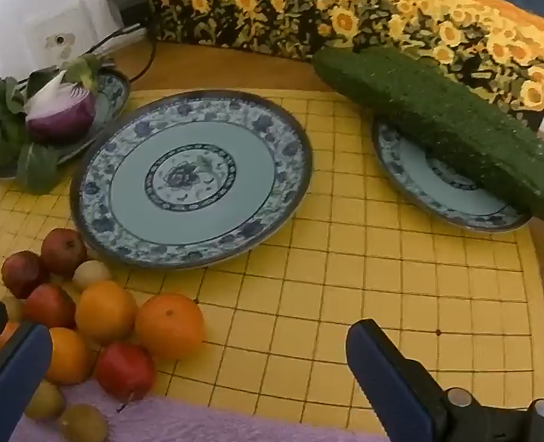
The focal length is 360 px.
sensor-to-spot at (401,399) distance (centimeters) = 7.6
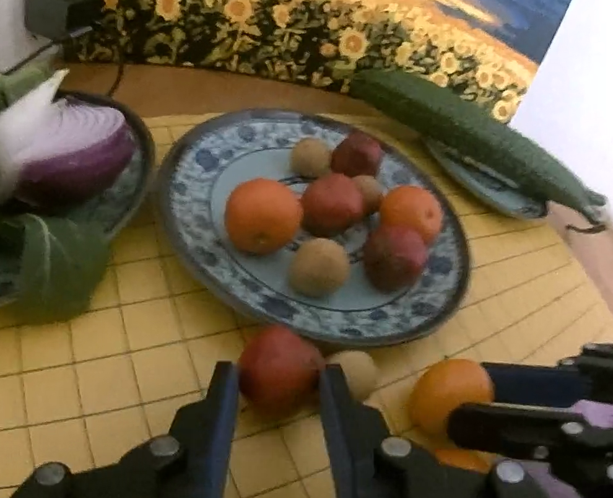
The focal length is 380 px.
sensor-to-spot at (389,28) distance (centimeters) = 31.4
